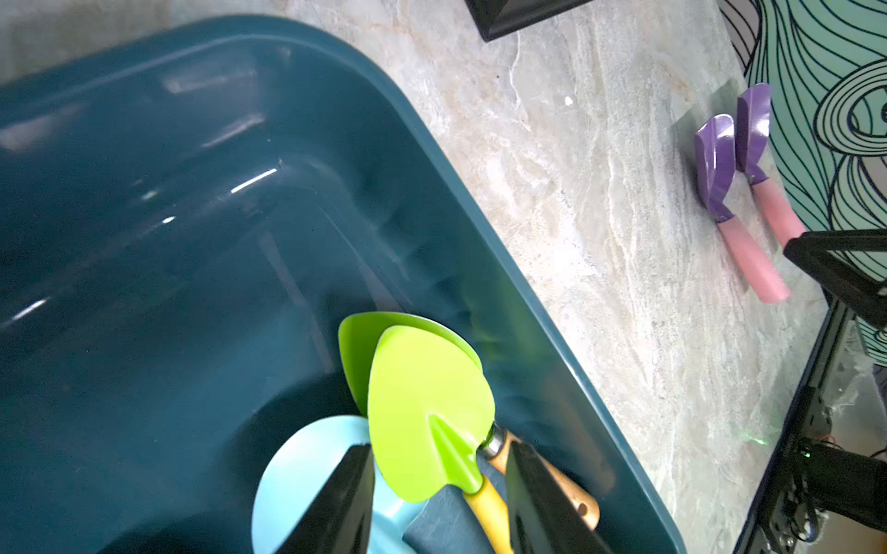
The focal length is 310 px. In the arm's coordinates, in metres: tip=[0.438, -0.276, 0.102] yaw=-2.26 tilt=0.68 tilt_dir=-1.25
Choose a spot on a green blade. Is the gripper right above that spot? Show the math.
Green blade: at (432, 410)
Where the gripper would land: (392, 405)
Gap right in the image ≈ 0.021 m
Gap up in the image ≈ -0.005 m
Image right, in the arm's axes = (cos(yaw), sin(yaw)) = (cos(-2.26), sin(-2.26)) = (-0.636, -0.772)
Image up, in the arm's axes = (-sin(yaw), cos(yaw)) = (0.772, -0.636)
Move = gap right × image right + gap up × image up = 0.021 × (-0.636, -0.772) + (-0.005) × (0.772, -0.636) = (-0.017, -0.013) m
New position = tip + move = (0.438, -0.276) + (-0.017, -0.013) = (0.421, -0.289) m
Length of the move = √((-0.017)² + (-0.013)²) = 0.021 m
Lined up (within 0.02 m)? 0.021 ≥ 0.02, so no
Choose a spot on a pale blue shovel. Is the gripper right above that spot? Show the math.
Pale blue shovel: at (300, 468)
Where the gripper would land: (392, 405)
Gap right in the image ≈ -0.039 m
Gap up in the image ≈ -0.026 m
Image right, in the arm's axes = (cos(yaw), sin(yaw)) = (cos(-2.26), sin(-2.26)) = (-0.636, -0.772)
Image up, in the arm's axes = (-sin(yaw), cos(yaw)) = (0.772, -0.636)
Move = gap right × image right + gap up × image up = -0.039 × (-0.636, -0.772) + (-0.026) × (0.772, -0.636) = (0.005, 0.047) m
New position = tip + move = (0.438, -0.276) + (0.005, 0.047) = (0.443, -0.229) m
Length of the move = √(0.005² + 0.047²) = 0.047 m
Lined up (within 0.02 m)? 0.047 ≥ 0.02, so no
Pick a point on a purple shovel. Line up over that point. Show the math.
Purple shovel: at (716, 151)
Where the gripper would land: (392, 405)
Gap right in the image ≈ 0.339 m
Gap up in the image ≈ 0.192 m
Image right, in the arm's axes = (cos(yaw), sin(yaw)) = (cos(-2.26), sin(-2.26)) = (-0.636, -0.772)
Image up, in the arm's axes = (-sin(yaw), cos(yaw)) = (0.772, -0.636)
Move = gap right × image right + gap up × image up = 0.339 × (-0.636, -0.772) + 0.192 × (0.772, -0.636) = (-0.067, -0.384) m
New position = tip + move = (0.438, -0.276) + (-0.067, -0.384) = (0.371, -0.660) m
Length of the move = √((-0.067)² + (-0.384)²) = 0.390 m
Lined up already (within 0.02 m)? 0.390 ≥ 0.02, so no
